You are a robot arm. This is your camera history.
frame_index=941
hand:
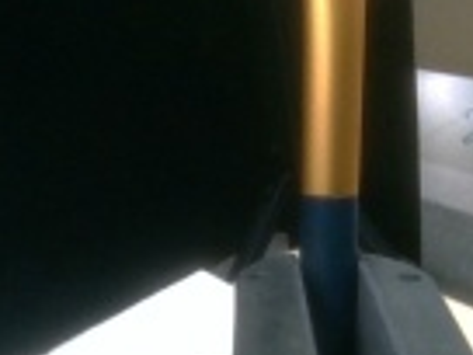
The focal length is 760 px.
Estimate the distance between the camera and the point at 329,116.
8.5 cm

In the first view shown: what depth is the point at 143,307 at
49.5 cm

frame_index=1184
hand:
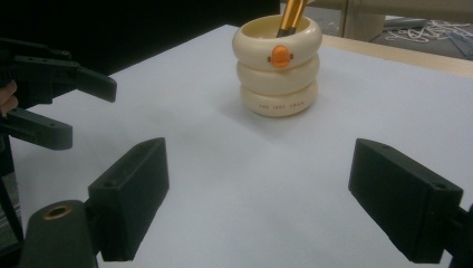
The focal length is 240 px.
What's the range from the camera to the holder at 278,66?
25.0 cm

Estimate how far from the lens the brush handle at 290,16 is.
28.5 cm

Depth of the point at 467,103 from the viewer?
27.9 cm

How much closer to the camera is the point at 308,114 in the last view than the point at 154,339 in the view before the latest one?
15.4 cm

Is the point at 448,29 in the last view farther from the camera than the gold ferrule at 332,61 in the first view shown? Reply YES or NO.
YES

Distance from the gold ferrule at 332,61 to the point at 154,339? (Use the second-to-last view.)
39.5 cm

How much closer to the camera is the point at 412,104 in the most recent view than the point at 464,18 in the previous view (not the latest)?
141.9 cm

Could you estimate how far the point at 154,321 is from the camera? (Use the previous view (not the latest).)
47.8 cm

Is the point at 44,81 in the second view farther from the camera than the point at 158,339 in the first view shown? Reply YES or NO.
NO

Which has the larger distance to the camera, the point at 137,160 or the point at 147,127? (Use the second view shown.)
The point at 147,127

